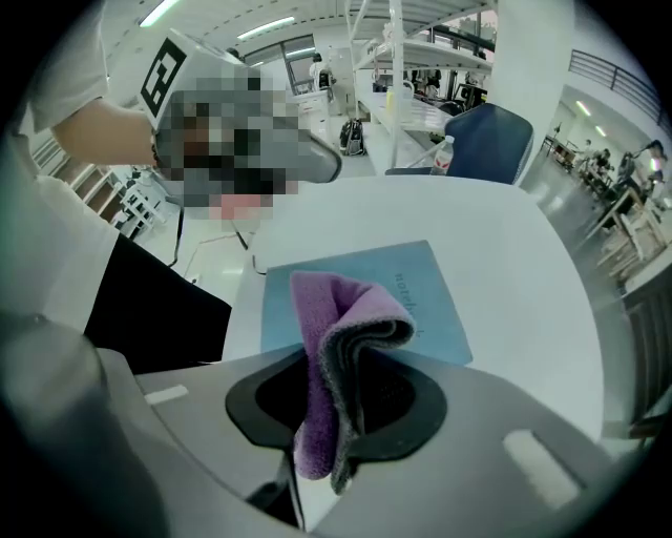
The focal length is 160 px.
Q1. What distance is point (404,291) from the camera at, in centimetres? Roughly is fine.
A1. 16cm, roughly.

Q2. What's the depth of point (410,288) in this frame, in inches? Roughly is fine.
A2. Approximately 6in.

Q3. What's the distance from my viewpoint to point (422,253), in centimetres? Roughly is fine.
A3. It's 18cm away.

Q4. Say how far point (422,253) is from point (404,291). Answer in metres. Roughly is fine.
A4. Somewhere around 0.06m.

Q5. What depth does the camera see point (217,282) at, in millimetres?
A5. Around 995mm.

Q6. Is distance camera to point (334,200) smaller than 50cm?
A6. Yes.

